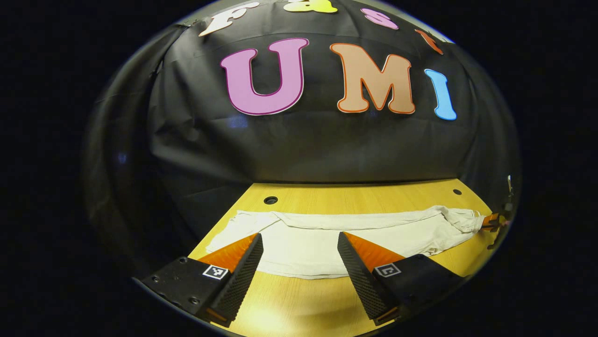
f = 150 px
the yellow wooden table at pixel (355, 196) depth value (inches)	19.9
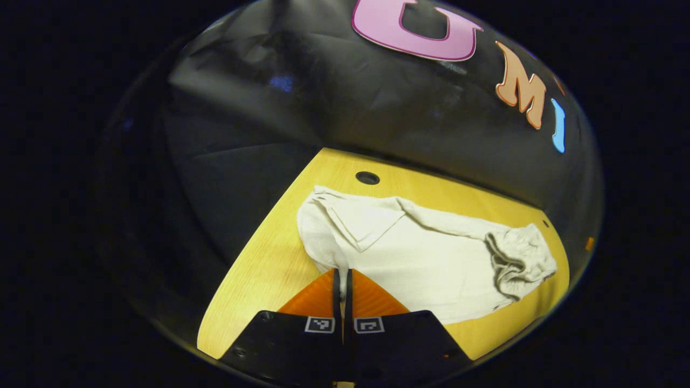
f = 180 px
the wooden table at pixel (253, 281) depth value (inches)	6.0
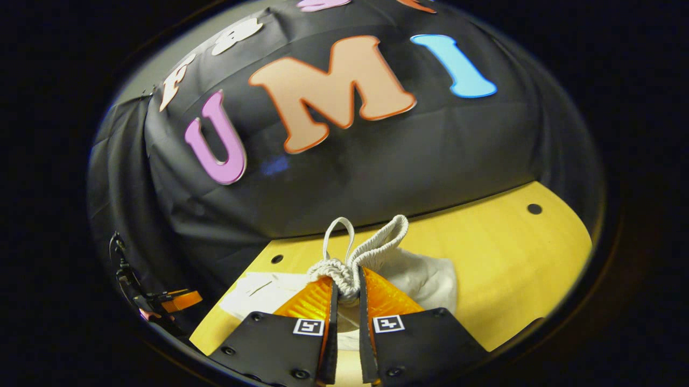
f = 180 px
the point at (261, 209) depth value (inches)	18.4
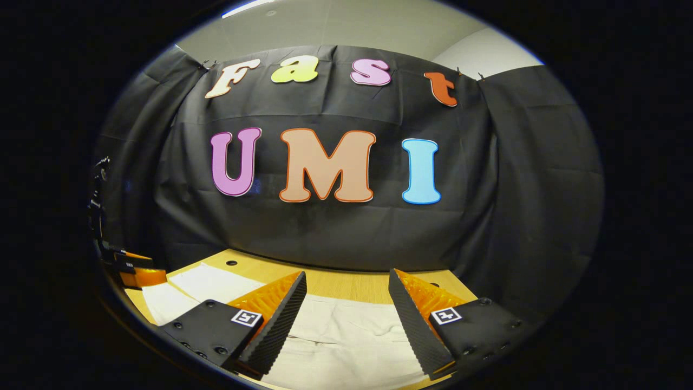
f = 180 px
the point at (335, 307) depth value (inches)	15.7
